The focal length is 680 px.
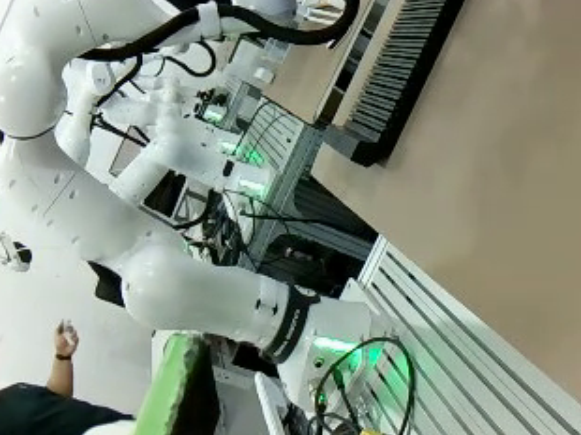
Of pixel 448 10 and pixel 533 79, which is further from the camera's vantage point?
pixel 448 10

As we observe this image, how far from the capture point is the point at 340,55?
2.04 metres

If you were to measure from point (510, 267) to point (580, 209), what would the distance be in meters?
0.09

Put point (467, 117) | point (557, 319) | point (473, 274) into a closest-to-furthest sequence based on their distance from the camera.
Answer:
1. point (557, 319)
2. point (473, 274)
3. point (467, 117)

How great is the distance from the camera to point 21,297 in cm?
500.7

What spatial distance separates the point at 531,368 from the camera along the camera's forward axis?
71.9 centimetres

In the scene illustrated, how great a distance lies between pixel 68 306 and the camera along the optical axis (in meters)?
5.26

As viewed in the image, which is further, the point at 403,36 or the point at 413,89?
the point at 403,36

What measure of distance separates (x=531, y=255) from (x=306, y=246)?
189.6cm

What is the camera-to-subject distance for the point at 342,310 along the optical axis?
1073 mm

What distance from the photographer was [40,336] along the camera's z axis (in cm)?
464.2

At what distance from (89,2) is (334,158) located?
0.51 meters

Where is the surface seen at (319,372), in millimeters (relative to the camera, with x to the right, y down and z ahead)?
(42, 242, 1038)

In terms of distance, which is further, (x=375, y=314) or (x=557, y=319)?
(x=375, y=314)

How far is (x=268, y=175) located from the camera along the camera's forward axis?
2.24 metres

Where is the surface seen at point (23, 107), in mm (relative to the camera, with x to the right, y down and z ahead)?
(-342, -131, 807)

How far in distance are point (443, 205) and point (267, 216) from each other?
141.7 centimetres

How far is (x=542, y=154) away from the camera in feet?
1.86

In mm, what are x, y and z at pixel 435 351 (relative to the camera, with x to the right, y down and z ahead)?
(194, 185, 894)

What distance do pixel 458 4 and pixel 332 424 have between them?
25.96 inches

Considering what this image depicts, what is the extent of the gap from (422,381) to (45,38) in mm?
661

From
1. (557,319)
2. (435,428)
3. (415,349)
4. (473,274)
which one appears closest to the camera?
(557,319)

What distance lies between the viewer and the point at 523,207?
0.57m
